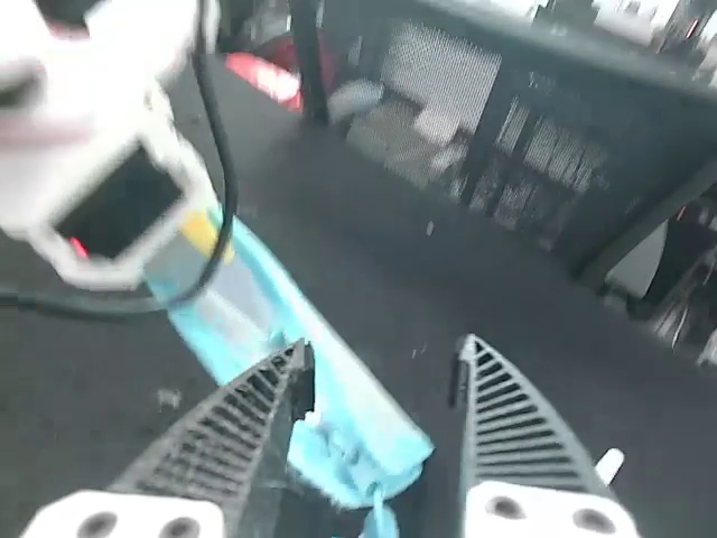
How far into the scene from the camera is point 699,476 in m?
0.343

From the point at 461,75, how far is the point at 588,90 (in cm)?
11.9

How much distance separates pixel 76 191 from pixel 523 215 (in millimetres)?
497

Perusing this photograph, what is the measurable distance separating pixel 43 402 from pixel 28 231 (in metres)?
0.216

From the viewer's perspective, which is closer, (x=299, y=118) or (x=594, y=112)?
(x=594, y=112)

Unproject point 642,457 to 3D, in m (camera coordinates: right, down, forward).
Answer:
(0.197, 0.132, 0.347)

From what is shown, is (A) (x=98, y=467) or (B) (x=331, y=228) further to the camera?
(B) (x=331, y=228)

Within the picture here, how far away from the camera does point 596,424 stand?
1.187ft

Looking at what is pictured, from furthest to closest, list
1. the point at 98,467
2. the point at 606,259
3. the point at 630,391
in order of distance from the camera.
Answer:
the point at 606,259, the point at 630,391, the point at 98,467

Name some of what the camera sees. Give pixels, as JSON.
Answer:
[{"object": "pouch", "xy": [263, 296]}]

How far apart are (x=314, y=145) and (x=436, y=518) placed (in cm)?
40.7

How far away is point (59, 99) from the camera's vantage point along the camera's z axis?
140 millimetres

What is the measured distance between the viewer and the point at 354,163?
1.839 ft

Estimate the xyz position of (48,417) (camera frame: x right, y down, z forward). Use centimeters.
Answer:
(-18.3, 9.2, 30.6)

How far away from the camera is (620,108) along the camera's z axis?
43.0cm

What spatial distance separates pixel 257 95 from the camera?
25.28 inches

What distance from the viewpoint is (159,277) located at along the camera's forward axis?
19.6 cm

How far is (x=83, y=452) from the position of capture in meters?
0.295
